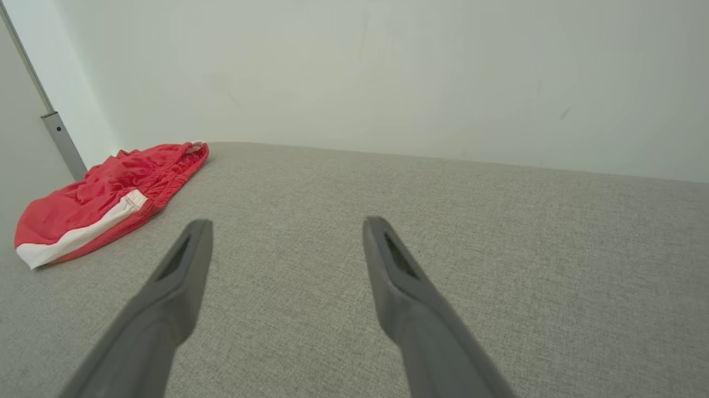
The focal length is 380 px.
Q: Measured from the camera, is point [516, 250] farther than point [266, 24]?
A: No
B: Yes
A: A
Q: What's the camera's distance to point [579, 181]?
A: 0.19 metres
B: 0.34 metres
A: B
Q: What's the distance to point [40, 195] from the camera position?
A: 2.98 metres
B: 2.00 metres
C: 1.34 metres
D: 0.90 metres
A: D
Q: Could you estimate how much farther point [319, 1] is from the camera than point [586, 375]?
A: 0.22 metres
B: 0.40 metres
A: B
